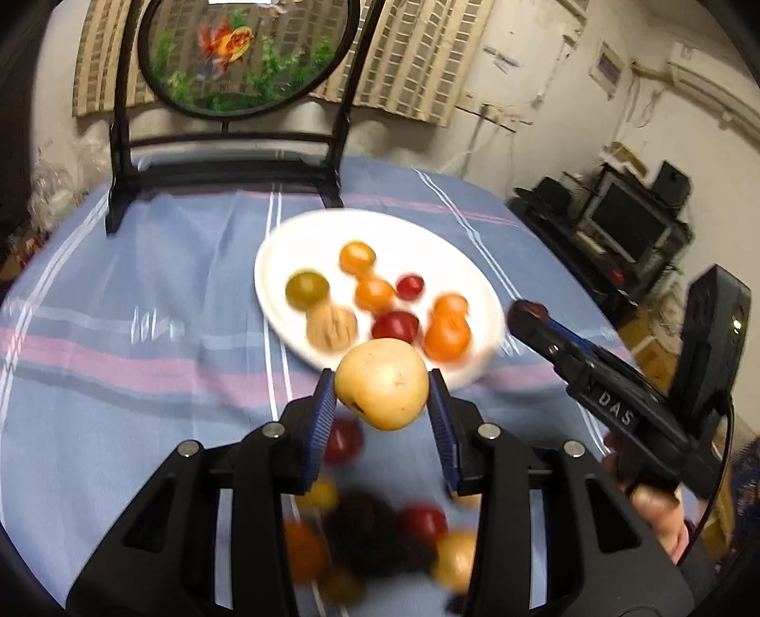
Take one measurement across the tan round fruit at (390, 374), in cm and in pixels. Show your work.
Physical size ≈ 3.5 cm
Opposite edges: (359, 412), (413, 347)
Size in the image = √((413 - 359)² + (412 - 347)²) = 85 px
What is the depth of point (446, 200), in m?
0.53
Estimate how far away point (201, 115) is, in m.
0.28
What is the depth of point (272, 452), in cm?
6.6
